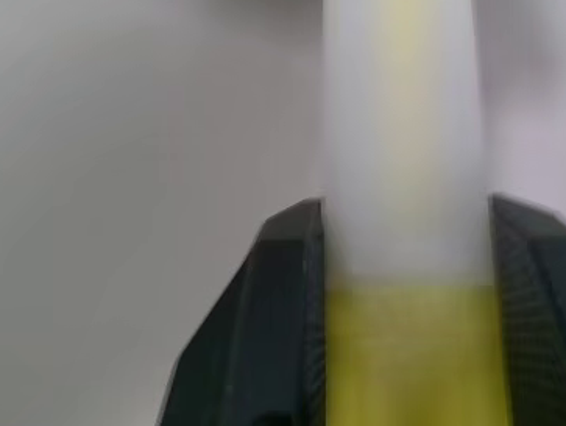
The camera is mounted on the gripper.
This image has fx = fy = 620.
Along the viewing direction, how far away is the spot at pixel 297,306? (in m)
=> approximately 0.068 m
In the actual world, the spot at pixel 505,406 is how far from the highlighter at pixel 399,83? (in m)
=> approximately 0.047 m
What's the camera depth reading for the spot at pixel 505,406? (in m)
=> approximately 0.077 m
